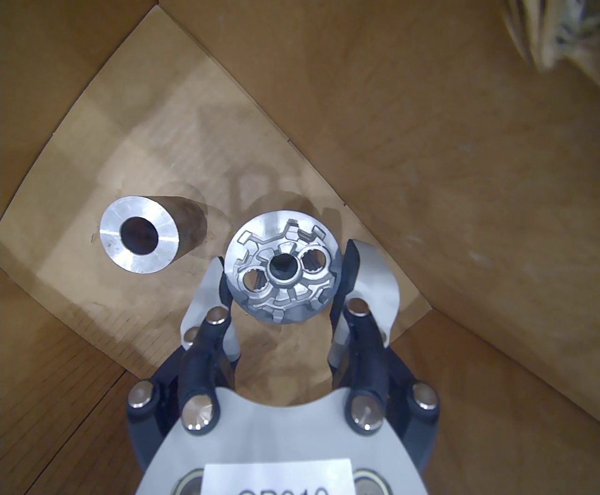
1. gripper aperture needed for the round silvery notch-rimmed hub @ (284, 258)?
Around 54 millimetres, I'd say.
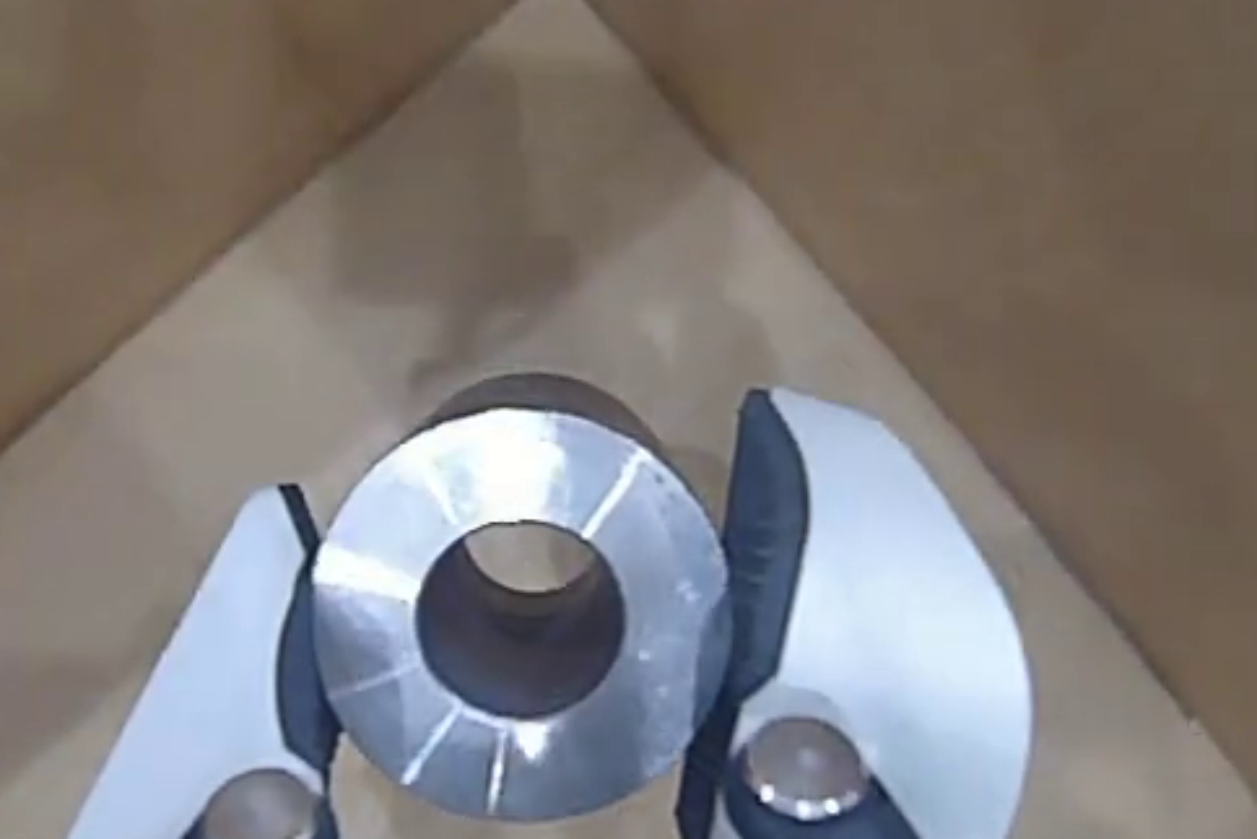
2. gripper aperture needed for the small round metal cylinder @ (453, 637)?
Around 35 millimetres, I'd say.
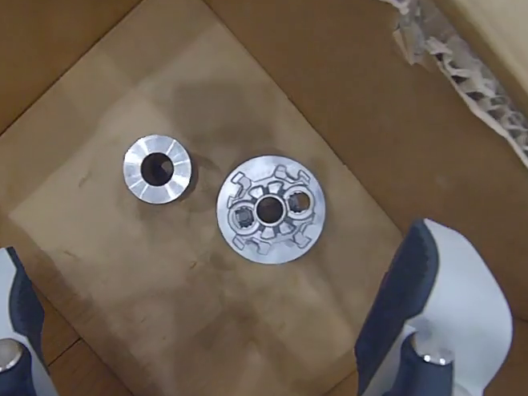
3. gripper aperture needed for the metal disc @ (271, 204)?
Around 61 millimetres, I'd say.
